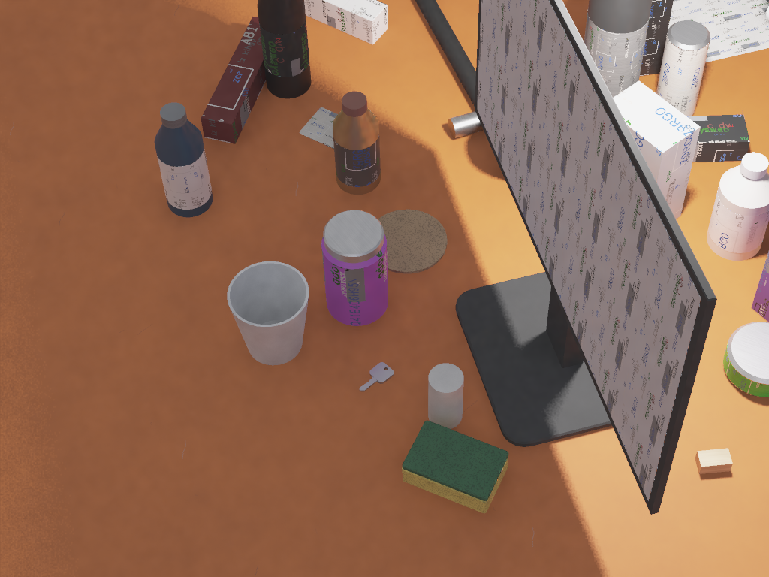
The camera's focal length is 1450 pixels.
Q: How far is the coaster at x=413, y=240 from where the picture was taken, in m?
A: Around 1.76 m.
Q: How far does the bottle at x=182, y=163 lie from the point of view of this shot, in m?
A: Close to 1.72 m.
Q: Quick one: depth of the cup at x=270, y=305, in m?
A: That's 1.68 m.
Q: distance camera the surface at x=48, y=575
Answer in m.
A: That's 1.51 m.
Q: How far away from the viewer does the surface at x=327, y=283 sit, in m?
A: It's roughly 1.65 m from the lens.
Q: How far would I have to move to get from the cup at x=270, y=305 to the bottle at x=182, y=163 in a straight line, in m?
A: approx 0.20 m
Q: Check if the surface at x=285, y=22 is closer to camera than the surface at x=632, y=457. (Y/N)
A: N
